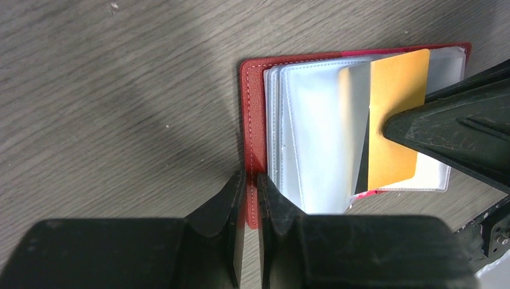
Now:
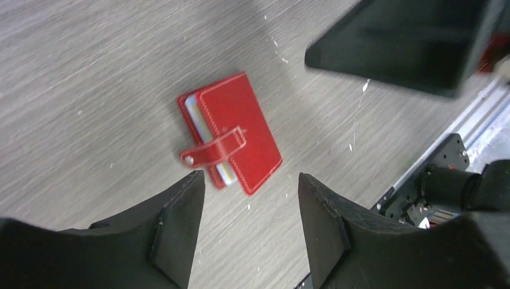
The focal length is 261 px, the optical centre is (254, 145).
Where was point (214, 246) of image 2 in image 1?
hidden
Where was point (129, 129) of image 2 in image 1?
[209, 60]
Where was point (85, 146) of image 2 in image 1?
[122, 83]
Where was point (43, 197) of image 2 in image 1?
[39, 169]
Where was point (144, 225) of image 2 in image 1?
on the gripper
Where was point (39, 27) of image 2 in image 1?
out of view
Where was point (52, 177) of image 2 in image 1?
[57, 136]
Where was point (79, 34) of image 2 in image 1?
out of view
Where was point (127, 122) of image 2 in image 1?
[208, 45]
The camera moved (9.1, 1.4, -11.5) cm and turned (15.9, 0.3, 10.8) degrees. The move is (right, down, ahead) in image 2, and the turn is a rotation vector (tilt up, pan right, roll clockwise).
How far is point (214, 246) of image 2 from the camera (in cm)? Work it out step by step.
In image 1: hidden, so can't triangulate
Depth: about 28.2 cm
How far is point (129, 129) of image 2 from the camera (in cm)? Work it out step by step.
In image 1: (209, 60)
Lens distortion: small
Corrected for the turn = (209, 60) rotated by (-15.9, -0.3, -10.8) degrees = (202, 144)
Shift in x = 202 - 129 = 73 px
Pixels from centre = 202 - 254 = -52 px
Depth = (focal length * move right - pixels from centre * move ahead) / shift = (261 * 9.1 - (-52) * (-11.5)) / 73 = (2375.1 - 598) / 73 = 1777.1 / 73 = 24.3 cm
